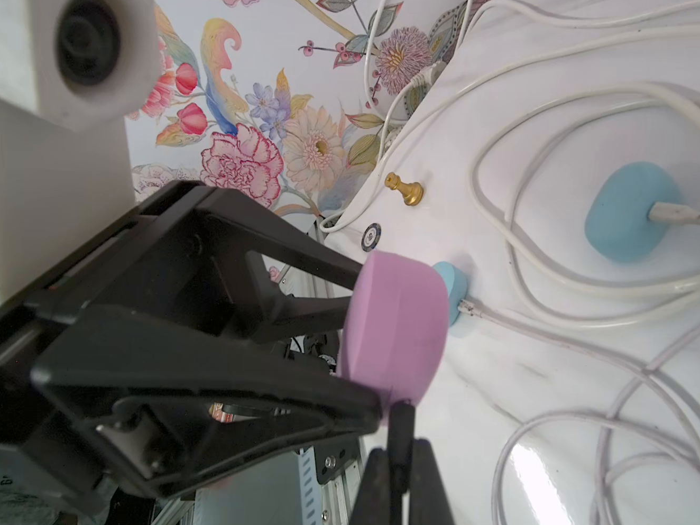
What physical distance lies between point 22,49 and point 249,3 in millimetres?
507

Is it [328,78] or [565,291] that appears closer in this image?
[565,291]

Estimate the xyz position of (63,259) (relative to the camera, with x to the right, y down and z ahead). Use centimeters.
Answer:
(-8.3, -0.1, 11.3)

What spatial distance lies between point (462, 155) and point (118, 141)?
35.3 centimetres

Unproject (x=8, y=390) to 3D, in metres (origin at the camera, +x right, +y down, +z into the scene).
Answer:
(-0.081, 0.029, 0.093)

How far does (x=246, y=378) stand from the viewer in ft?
0.291

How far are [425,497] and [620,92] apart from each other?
12.64 inches

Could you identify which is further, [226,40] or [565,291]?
[226,40]

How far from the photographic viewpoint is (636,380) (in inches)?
7.47

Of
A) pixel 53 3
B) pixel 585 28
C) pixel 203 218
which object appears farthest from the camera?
pixel 585 28

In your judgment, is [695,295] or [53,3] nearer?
[53,3]

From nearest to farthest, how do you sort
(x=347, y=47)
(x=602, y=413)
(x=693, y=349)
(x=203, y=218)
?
(x=203, y=218)
(x=693, y=349)
(x=602, y=413)
(x=347, y=47)

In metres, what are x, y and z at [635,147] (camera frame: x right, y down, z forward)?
(0.207, -0.077, 0.237)

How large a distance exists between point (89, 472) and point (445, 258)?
0.315 meters

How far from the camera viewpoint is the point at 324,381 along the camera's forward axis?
0.298ft

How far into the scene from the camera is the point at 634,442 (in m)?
0.184

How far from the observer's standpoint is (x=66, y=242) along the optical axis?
113 mm

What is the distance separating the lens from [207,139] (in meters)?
0.585

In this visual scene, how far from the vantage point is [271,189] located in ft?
2.143

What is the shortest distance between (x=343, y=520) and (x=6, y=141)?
0.391 m

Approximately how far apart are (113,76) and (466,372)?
0.943 ft

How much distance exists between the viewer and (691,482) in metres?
0.159

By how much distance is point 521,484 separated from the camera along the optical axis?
0.227 metres
